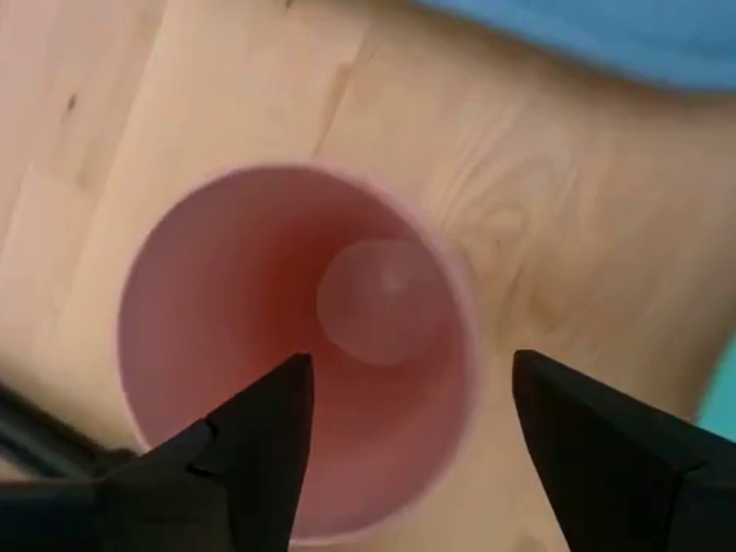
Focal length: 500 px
**Measure the sideways offset of the pink cup from the jaws. (in inches)**
left 1.5

**Would a 1 inch advance of the TCP along its approach vector fall short of the pink cup?**
yes

